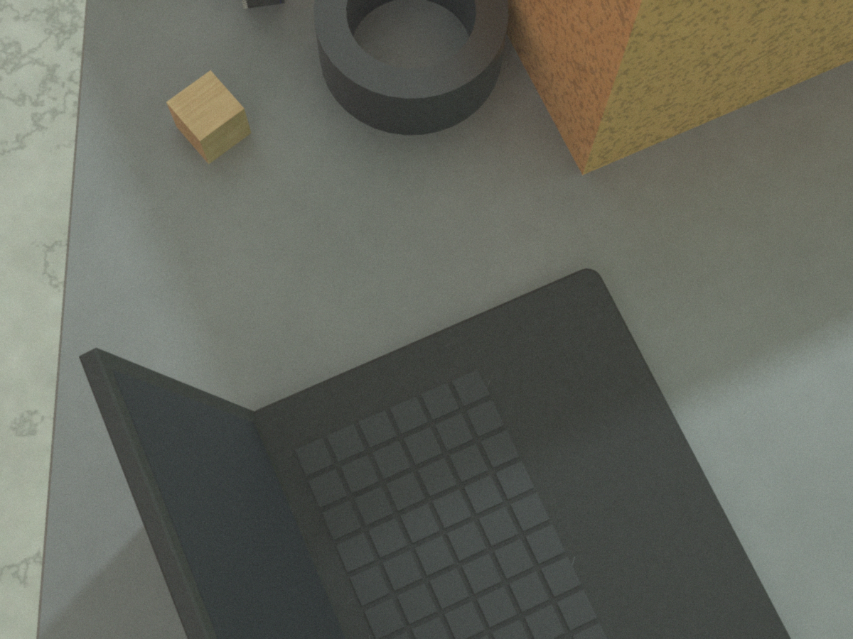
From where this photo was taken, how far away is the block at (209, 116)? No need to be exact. 70 cm
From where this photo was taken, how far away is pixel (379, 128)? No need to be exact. 73 cm
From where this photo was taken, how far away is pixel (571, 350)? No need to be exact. 68 cm
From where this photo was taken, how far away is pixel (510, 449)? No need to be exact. 66 cm
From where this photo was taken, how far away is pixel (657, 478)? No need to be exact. 66 cm
